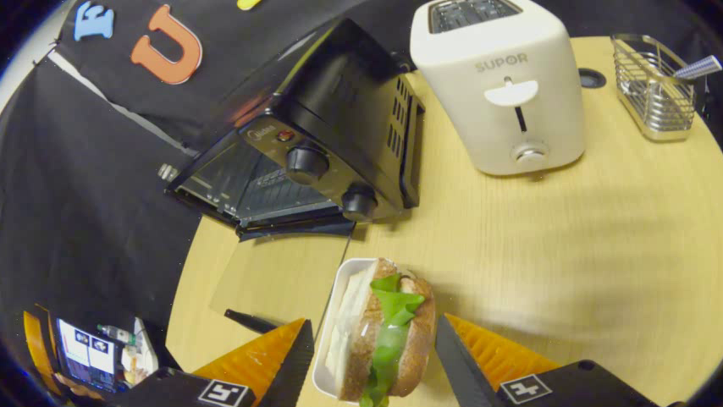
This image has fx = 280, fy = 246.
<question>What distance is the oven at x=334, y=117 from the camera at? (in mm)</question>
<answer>214mm</answer>
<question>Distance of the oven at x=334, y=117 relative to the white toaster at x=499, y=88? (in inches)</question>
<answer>5.1in</answer>
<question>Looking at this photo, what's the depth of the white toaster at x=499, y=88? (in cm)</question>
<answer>15.9cm</answer>
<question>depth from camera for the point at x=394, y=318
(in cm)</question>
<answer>12.6cm</answer>
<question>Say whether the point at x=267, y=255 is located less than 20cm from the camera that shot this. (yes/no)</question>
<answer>no</answer>
